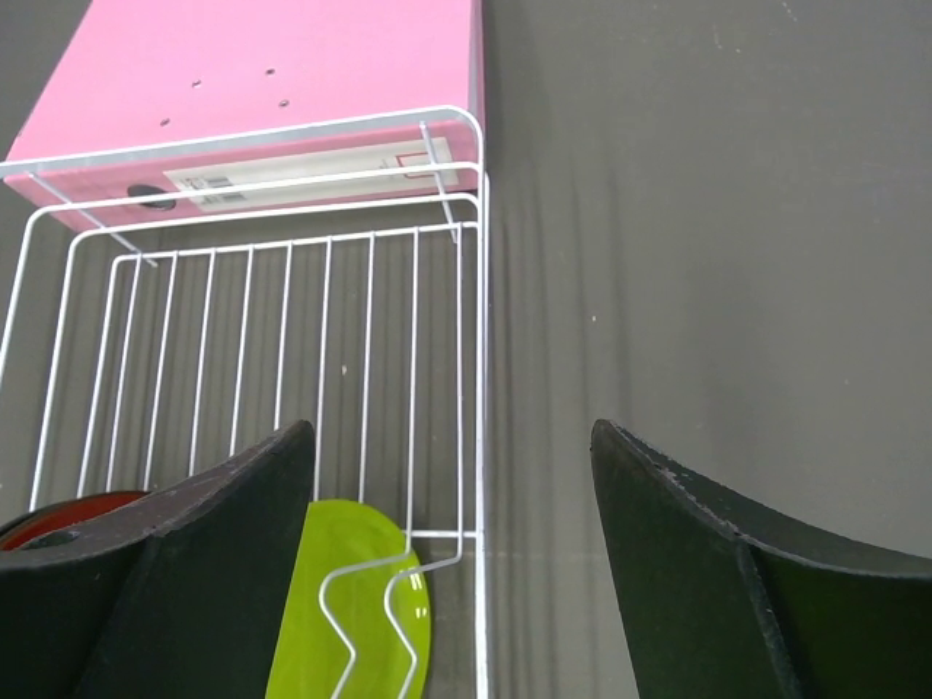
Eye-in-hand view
Would the pink box at column 169, row 72 have to move leftward in the picture to reach its centre?
no

If the goal is to get the rack at column 238, row 326 farther from the photo's vertical midline, should I tap its right or left side?
right

